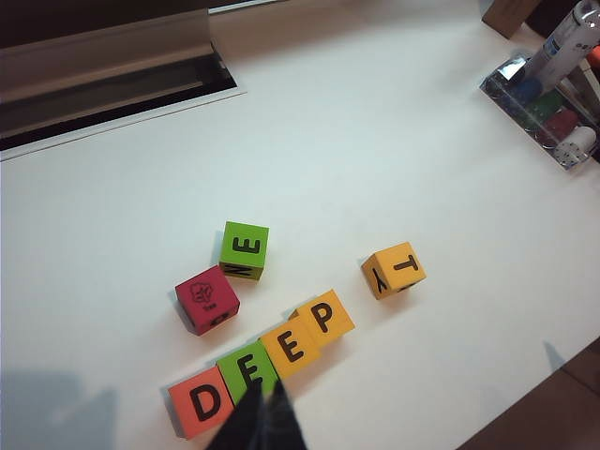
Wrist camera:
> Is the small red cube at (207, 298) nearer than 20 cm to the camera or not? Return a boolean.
false
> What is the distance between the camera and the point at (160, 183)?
55.0 cm
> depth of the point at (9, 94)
55.6 cm
